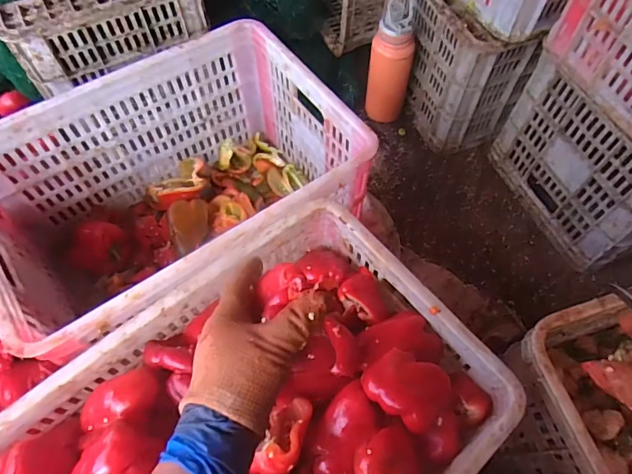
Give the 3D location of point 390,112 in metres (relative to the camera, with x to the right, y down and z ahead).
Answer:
(0.169, -0.277, 0.991)

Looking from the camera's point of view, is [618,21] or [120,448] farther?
[618,21]

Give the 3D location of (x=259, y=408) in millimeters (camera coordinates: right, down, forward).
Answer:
(-37, 114, 298)

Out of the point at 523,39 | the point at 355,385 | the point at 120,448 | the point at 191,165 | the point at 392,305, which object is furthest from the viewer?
the point at 191,165

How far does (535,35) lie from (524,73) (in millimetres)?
99

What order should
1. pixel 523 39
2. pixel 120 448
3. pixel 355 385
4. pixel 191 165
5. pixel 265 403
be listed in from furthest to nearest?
pixel 191 165 → pixel 523 39 → pixel 355 385 → pixel 120 448 → pixel 265 403

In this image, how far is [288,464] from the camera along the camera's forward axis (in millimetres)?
448

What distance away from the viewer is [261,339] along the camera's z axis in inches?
12.38

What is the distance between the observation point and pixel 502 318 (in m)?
0.764

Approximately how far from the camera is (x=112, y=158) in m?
0.795

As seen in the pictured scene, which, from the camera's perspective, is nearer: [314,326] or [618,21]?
[314,326]

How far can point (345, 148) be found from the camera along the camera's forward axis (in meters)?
0.712

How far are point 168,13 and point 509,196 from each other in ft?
2.489

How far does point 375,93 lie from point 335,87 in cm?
14.5

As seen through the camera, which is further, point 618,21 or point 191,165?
point 191,165

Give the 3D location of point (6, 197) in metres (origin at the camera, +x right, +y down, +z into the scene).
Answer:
(-0.482, -0.062, 0.732)

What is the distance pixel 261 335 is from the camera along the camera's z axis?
0.318m

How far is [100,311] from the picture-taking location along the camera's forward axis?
51.6 cm

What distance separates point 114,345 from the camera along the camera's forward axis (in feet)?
1.660

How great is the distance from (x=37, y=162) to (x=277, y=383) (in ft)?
2.025

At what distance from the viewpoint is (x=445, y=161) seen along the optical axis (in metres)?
0.966

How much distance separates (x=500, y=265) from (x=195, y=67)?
0.660 m

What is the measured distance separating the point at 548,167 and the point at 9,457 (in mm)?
898
